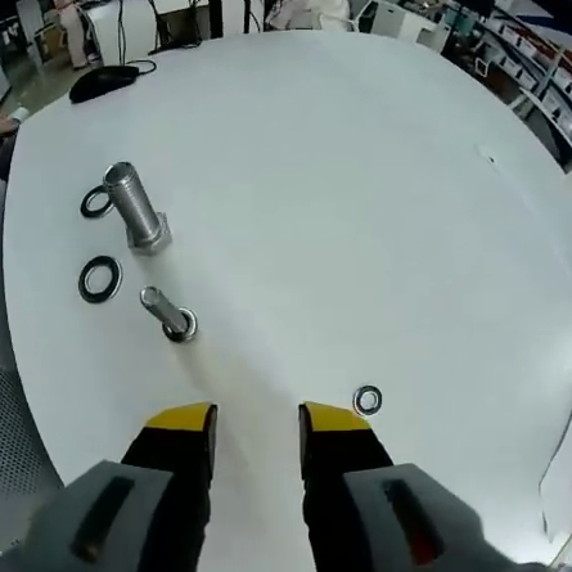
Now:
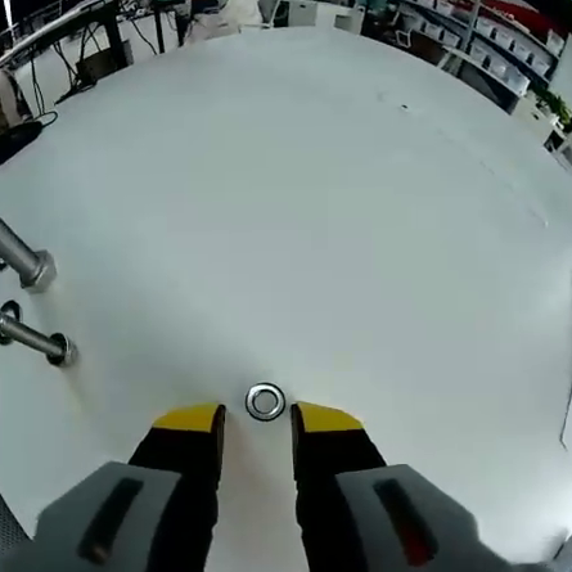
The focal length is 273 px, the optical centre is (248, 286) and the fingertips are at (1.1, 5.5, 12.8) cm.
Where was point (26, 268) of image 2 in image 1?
[144, 228]
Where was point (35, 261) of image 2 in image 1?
[154, 222]
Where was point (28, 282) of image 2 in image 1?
[141, 243]
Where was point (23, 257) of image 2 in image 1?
[144, 217]
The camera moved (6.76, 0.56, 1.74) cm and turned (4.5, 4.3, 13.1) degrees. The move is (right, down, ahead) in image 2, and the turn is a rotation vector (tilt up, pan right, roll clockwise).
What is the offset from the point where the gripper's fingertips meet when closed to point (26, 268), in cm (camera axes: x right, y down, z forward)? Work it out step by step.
Match in image 1: (144, 228)
Lens distortion: too large to triangulate
Estimated depth ≈ 13.8 cm
Right of the camera ≈ -15.0 cm
Down from the camera ≈ -1.3 cm
From the fingertips = (right, down, depth) − fingertips = (-15.0, -1.3, 13.8) − (1.1, 5.5, 12.8) = (-16.1, -6.8, 1.0) cm
Would closing now pinch that exact spot? no
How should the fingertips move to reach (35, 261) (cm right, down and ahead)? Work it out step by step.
Match in image 1: (154, 222)
Lens distortion: too large to triangulate
Estimated depth ≈ 14.4 cm
Right of the camera ≈ -14.6 cm
Down from the camera ≈ -1.7 cm
From the fingertips = (right, down, depth) − fingertips = (-14.6, -1.7, 14.4) − (1.1, 5.5, 12.8) = (-15.7, -7.2, 1.6) cm
Would closing now pinch that exact spot? no
